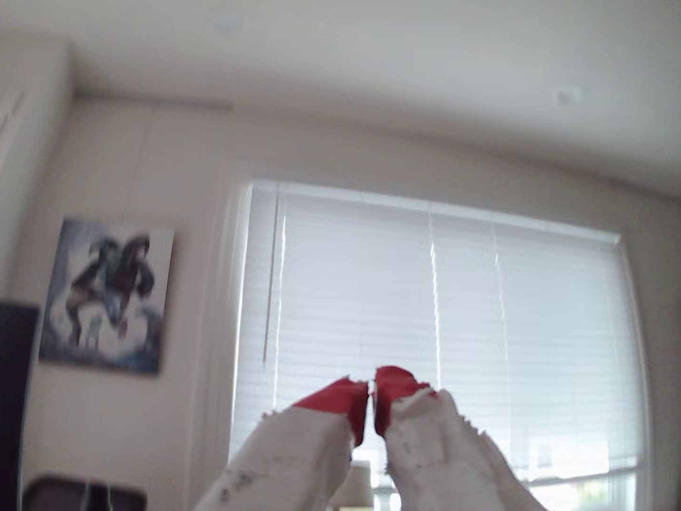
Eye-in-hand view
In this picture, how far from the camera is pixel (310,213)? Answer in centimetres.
142.4 cm.
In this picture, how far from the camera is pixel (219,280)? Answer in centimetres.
125.7 cm.
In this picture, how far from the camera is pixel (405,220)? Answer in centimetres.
148.6 cm.
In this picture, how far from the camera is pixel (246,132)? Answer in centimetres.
147.3 cm.
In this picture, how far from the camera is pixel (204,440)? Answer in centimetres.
108.9 cm.
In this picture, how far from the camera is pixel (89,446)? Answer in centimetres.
102.0 cm.
